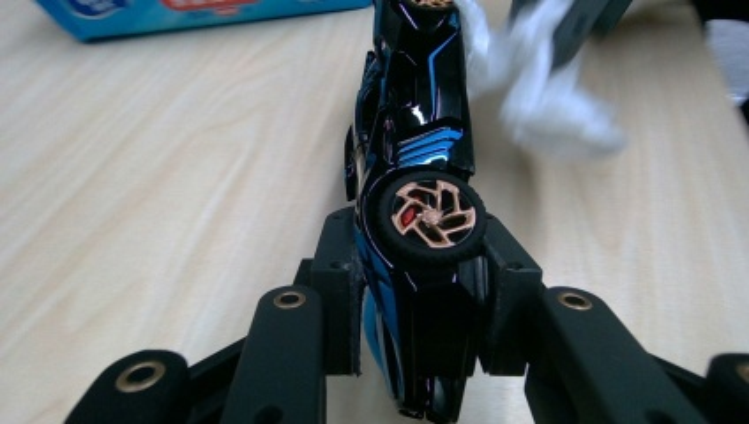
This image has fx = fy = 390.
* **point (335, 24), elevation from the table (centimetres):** 0.0
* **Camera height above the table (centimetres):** 12.8
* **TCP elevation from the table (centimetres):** 3.1
